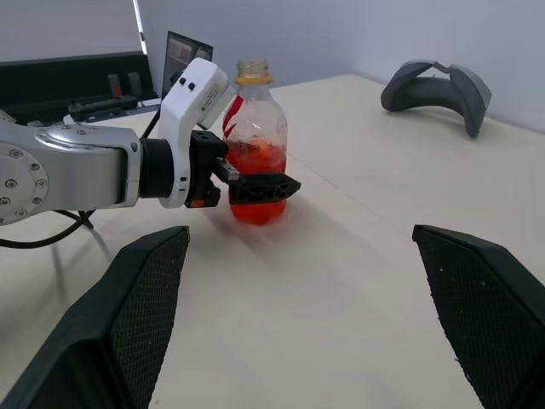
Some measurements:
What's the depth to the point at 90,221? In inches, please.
13.5 in
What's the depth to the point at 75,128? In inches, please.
9.2 in
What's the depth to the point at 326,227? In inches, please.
13.5 in
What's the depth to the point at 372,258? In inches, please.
12.0 in
